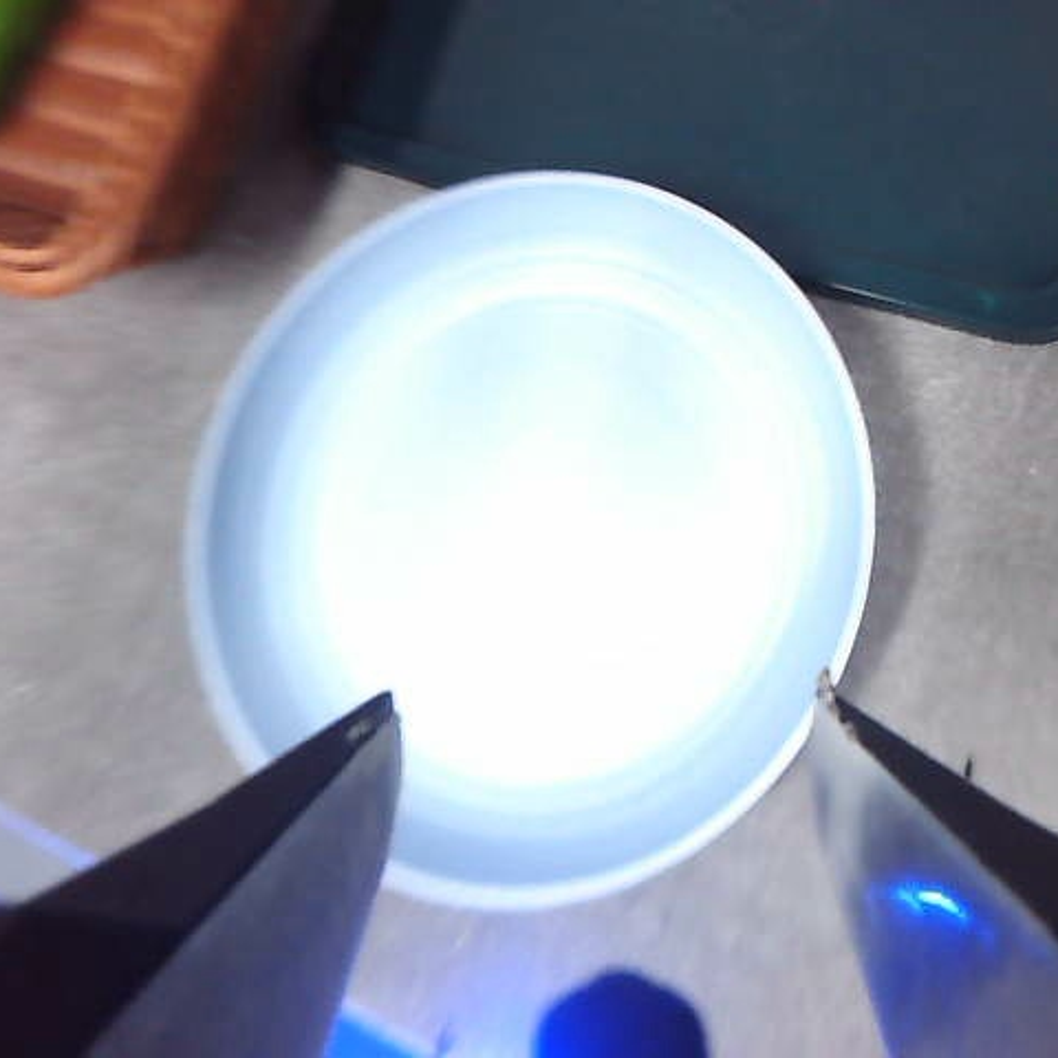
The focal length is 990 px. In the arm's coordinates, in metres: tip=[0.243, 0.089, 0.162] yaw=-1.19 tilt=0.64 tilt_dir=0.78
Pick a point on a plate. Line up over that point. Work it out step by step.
Plate: pixel (536, 468)
Spot straight below the gripper: (758, 755)
Offset right in the picture ≈ -0.066 m
Offset up in the picture ≈ 0.083 m
Picture right, in the arm's axes = (cos(yaw), sin(yaw)) = (cos(-1.19), sin(-1.19)) = (0.372, -0.928)
Picture up, in the arm's axes = (-sin(yaw), cos(yaw)) = (0.928, 0.372)
Move = offset right * picture right + offset up * picture up = -0.066 * (0.372, -0.928) + 0.083 * (0.928, 0.372) = (0.052, 0.092) m
New position = tip + move = (0.243, 0.089) + (0.052, 0.092) = (0.295, 0.181) m
Length of the move = sqrt(0.052^2 + 0.092^2) = 0.106 m
Lined up before moving (within 0.02 m)? 0.106 >= 0.02, so no
